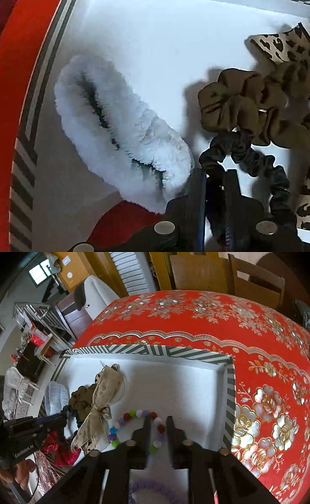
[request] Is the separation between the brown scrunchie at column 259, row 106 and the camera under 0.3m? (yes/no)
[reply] yes
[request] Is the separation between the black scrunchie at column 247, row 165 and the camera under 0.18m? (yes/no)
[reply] yes
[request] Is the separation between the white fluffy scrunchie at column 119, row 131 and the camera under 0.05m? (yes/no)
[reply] no
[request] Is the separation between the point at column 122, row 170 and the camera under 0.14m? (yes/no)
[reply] yes
